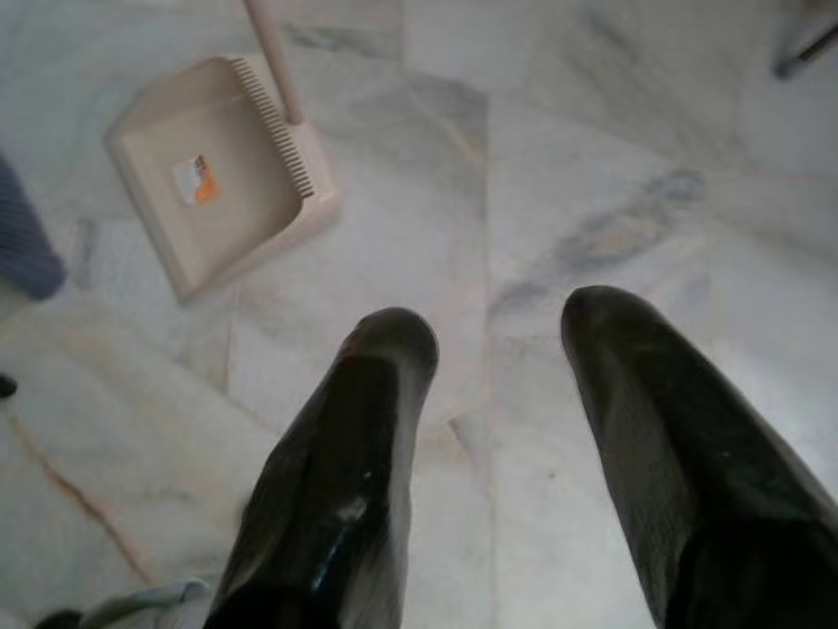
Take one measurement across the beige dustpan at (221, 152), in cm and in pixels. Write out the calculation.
Actual size ≈ 27.0 cm
Edge pixels: (183, 71), (269, 255)
Apparent size = √((269 - 183)² + (255 - 71)²) = 203 px
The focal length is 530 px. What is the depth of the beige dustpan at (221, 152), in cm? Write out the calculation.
Distance = focal length × actual size / apparent size = 530 × 27.0 / 203 = 70.5 cm
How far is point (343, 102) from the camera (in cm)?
75.2
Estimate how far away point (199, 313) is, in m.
0.672
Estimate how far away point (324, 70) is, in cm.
76.3
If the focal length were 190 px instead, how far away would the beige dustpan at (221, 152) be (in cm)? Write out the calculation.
Distance = focal length × actual size / apparent size = 190 × 27.0 / 203 = 25.3 cm
